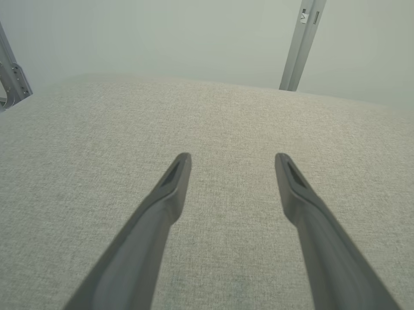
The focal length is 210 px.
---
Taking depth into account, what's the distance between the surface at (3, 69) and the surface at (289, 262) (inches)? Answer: about 40.0 inches
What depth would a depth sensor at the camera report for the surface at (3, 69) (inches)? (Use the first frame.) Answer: about 28.8 inches
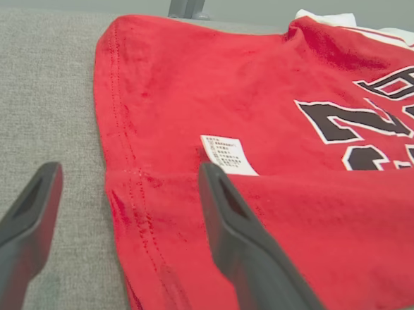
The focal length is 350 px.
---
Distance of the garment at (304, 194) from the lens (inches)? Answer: about 7.2 inches
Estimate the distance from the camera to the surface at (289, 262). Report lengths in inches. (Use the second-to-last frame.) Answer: about 6.4 inches
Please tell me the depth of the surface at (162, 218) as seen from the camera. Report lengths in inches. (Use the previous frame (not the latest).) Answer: about 3.1 inches
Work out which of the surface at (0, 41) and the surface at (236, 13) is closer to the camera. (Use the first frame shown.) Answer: the surface at (236, 13)
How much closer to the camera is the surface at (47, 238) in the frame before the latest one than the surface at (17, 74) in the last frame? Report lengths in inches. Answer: 1.3 inches
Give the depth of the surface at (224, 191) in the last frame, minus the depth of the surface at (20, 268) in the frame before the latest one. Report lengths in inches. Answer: -2.2 inches
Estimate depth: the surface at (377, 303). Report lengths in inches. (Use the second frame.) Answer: about 6.5 inches
